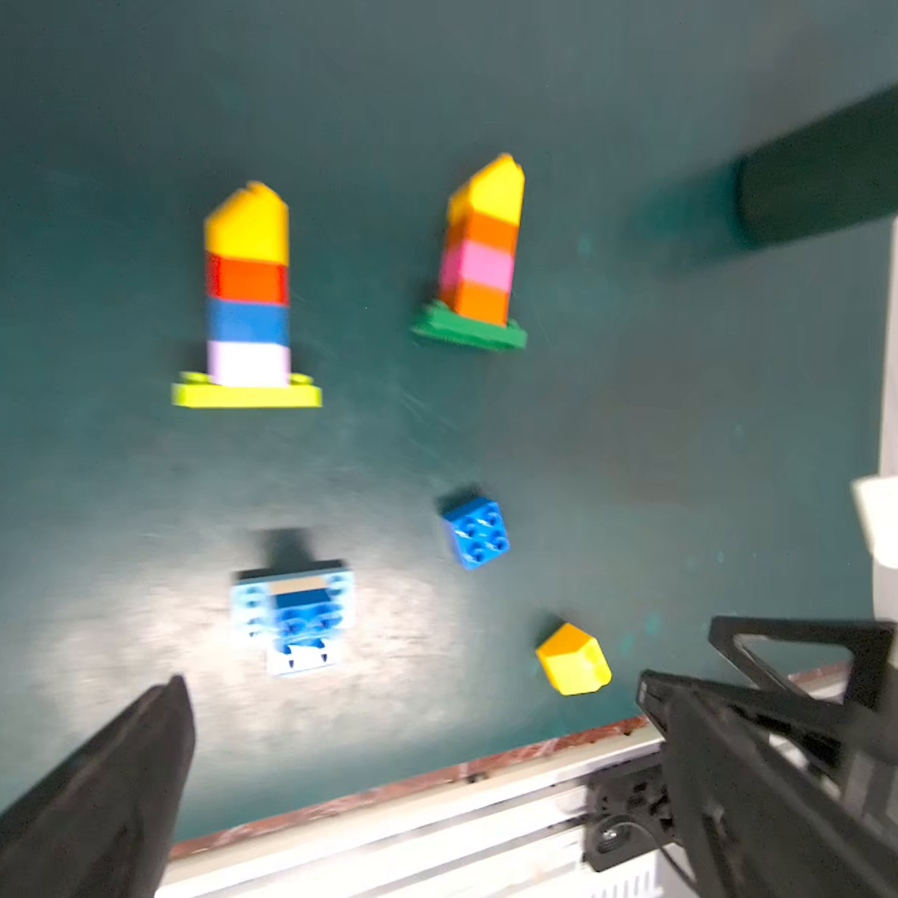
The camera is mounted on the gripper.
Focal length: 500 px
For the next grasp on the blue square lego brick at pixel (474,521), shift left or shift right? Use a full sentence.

To grasp the blue square lego brick at pixel (474,521), the jaws have to slide right.

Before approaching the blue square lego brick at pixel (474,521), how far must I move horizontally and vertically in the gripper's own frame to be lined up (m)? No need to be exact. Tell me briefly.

It's 0.03 m to the right and 0.10 m down.

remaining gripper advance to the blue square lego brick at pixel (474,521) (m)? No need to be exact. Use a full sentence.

The gripper's remaining advance to be level with the blue square lego brick at pixel (474,521) is 0.20 m.

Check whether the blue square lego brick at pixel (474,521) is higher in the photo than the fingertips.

Yes.

